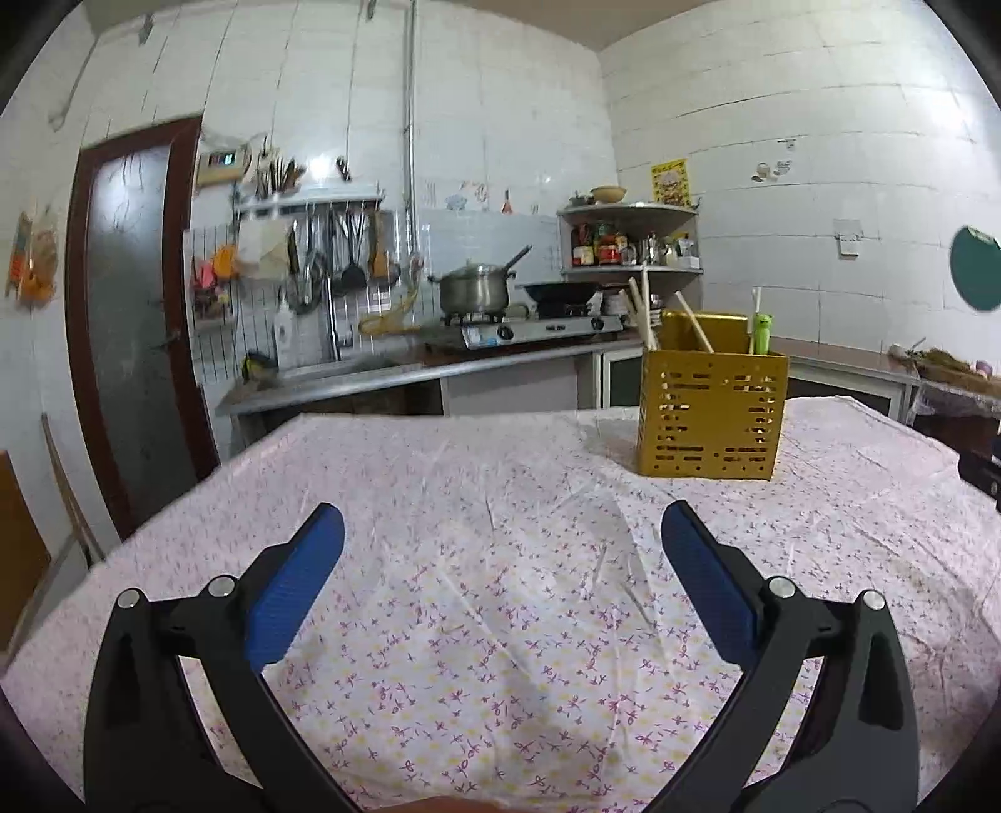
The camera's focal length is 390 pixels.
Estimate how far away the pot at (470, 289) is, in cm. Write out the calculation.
Real size ~ 17.7 cm
Opposite edges: (480, 264), (495, 313)
Size in pixels = sqrt((495 - 480)**2 + (313 - 264)**2) = 51 px
Distance = focal length * real size / size in pixels = 390 * 17.7 / 51 = 135.4 cm
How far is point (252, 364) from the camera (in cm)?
113.7
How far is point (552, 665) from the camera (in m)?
0.170
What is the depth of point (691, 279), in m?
1.827
